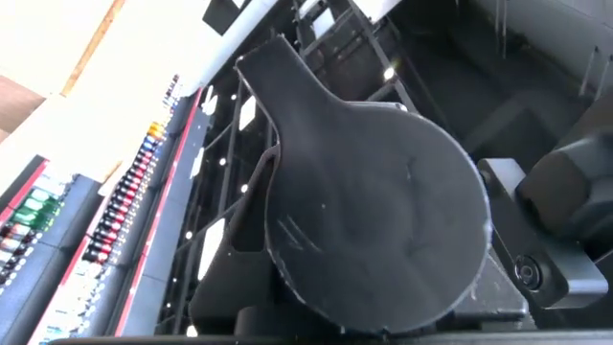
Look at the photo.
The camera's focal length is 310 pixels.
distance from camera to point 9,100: 61.0 cm
